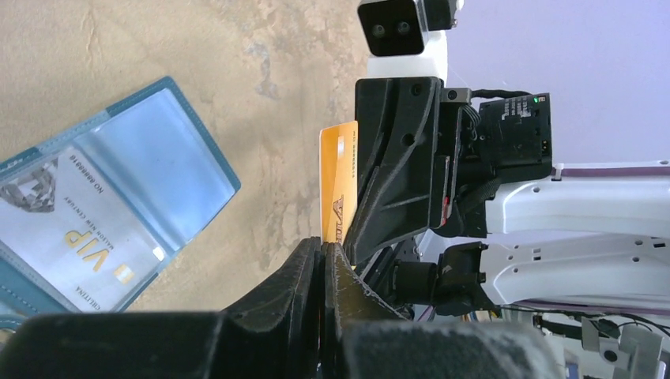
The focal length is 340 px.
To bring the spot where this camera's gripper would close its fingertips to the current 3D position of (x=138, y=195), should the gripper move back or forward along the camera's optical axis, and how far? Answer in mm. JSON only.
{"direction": "forward", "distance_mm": 68}

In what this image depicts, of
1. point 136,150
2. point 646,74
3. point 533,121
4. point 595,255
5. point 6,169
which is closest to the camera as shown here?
point 6,169

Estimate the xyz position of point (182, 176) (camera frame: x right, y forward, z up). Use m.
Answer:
(-0.114, 0.243, 0.012)

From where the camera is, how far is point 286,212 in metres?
0.350

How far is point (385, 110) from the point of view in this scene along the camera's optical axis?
21.7 centimetres

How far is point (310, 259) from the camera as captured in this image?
118 mm

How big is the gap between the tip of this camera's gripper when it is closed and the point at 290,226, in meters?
0.210

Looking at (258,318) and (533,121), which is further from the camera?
(533,121)

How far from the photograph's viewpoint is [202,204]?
0.841ft

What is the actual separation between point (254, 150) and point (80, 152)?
146 mm

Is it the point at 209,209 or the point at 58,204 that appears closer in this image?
the point at 58,204

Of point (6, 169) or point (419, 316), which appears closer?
point (6, 169)

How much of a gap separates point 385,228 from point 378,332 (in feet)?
0.582

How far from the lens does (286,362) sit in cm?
6.1

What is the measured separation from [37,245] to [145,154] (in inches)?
3.05

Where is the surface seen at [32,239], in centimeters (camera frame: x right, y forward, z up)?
(-15.6, 17.0, -2.4)

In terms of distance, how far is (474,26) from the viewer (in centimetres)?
56.9

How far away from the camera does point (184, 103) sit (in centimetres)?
25.3

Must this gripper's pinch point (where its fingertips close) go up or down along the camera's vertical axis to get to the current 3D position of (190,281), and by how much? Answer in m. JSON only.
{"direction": "down", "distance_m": 0.043}

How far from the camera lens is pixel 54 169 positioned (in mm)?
180

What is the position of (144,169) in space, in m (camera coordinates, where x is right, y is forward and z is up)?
(-0.128, 0.220, 0.015)

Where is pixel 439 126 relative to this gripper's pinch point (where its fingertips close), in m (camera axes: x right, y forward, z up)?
(0.076, 0.085, 0.069)

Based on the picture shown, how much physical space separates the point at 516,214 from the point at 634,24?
40.9cm

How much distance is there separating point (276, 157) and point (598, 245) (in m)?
0.347

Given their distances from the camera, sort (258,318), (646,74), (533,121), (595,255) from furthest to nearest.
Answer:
(646,74) > (595,255) > (533,121) > (258,318)

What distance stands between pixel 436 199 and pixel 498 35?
1.544ft

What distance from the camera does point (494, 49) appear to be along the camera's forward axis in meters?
0.571
